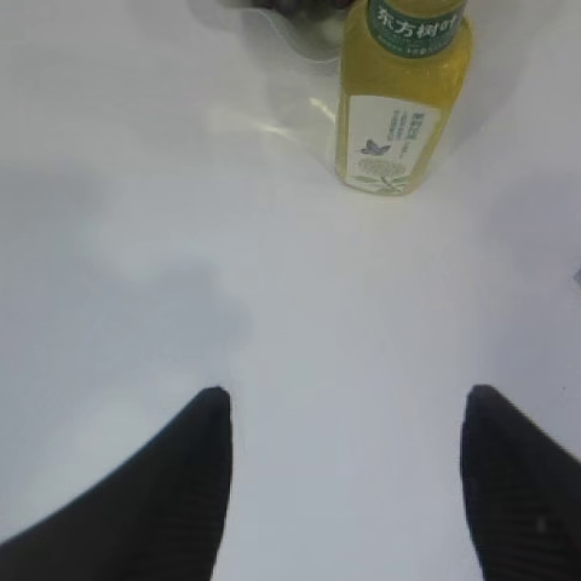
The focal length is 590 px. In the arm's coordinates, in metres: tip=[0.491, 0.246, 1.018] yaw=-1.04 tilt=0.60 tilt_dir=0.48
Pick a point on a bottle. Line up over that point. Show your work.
Bottle: pixel (406, 53)
Going straight down, the gripper lands at: (325, 416)
Gap right in the picture ≈ 0.028 m
Gap up in the picture ≈ 0.149 m
Picture right, in the arm's axes = (cos(yaw), sin(yaw)) = (cos(-1.04), sin(-1.04)) = (0.506, -0.862)
Picture up, in the arm's axes = (-sin(yaw), cos(yaw)) = (0.862, 0.506)
Move = gap right × picture right + gap up × picture up = 0.028 × (0.506, -0.862) + 0.149 × (0.862, 0.506) = (0.143, 0.051) m
Goal = tip + move = (0.491, 0.246) + (0.143, 0.051) = (0.634, 0.297) m
Distance to move = √(0.143² + 0.051²) = 0.152 m
Lined up before moving (within 0.02 m)? 0.152 ≥ 0.02, so no
